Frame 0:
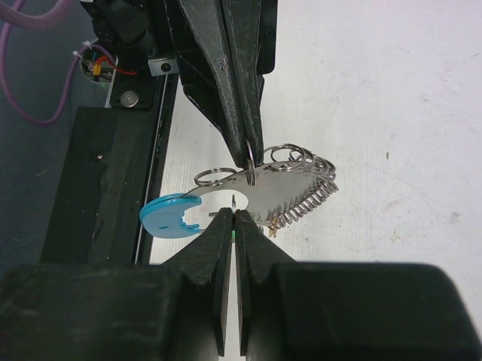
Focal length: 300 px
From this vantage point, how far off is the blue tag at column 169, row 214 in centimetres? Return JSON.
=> {"value_cm": 18.4}
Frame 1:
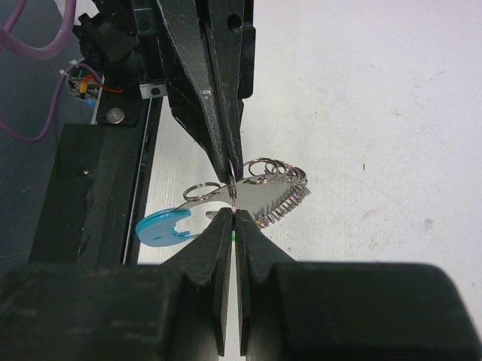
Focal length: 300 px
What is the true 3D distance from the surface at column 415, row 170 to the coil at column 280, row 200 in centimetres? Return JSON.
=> {"value_cm": 39.2}
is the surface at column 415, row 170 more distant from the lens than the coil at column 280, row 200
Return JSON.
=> {"value": true}
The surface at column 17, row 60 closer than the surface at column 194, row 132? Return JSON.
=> {"value": false}
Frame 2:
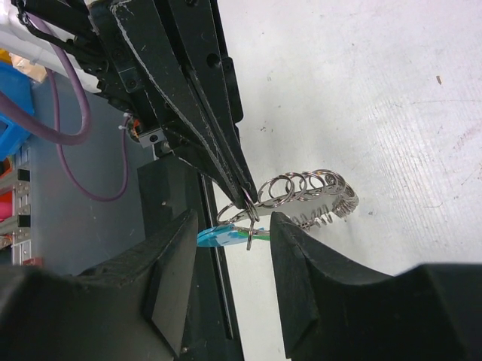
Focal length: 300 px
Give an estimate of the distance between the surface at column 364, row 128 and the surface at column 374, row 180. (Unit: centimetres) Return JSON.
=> {"value_cm": 7.2}
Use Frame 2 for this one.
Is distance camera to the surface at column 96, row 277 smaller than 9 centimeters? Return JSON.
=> {"value": true}
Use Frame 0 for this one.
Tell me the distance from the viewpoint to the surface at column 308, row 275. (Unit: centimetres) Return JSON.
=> {"value_cm": 3.3}
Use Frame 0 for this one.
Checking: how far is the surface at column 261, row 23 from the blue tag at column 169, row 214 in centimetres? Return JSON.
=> {"value_cm": 12.6}
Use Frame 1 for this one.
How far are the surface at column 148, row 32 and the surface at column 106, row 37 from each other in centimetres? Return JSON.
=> {"value_cm": 28.6}
